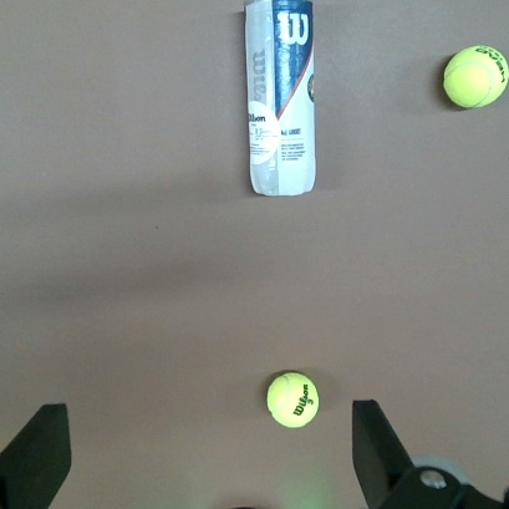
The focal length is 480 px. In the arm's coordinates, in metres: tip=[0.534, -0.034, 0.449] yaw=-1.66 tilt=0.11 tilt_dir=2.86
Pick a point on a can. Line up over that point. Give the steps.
Can: pixel (280, 64)
Where the gripper would land: (238, 198)
Error right in the image ≈ 0.049 m
Error up in the image ≈ 0.153 m
Image right, in the arm's axes = (cos(yaw), sin(yaw)) = (cos(-1.66), sin(-1.66)) = (-0.089, -0.996)
Image up, in the arm's axes = (-sin(yaw), cos(yaw)) = (0.996, -0.089)
Move = error right × image right + error up × image up = 0.049 × (-0.089, -0.996) + 0.153 × (0.996, -0.089) = (0.148, -0.062) m
New position = tip + move = (0.534, -0.034) + (0.148, -0.062) = (0.682, -0.096) m
Length of the move = √(0.148² + (-0.062)²) = 0.160 m
Lined up before moving (within 0.02 m)? 0.160 ≥ 0.02, so no
